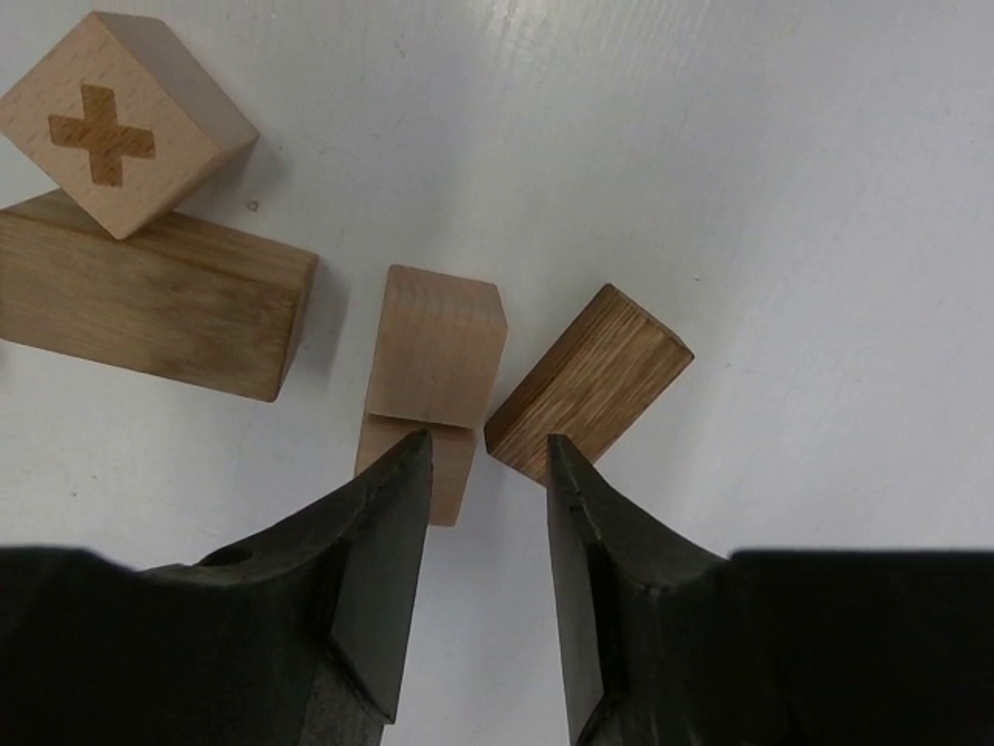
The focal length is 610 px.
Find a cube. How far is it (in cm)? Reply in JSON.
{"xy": [118, 115], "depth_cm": 11.4}
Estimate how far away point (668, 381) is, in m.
0.172
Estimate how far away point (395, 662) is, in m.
0.112
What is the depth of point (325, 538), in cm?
8.2
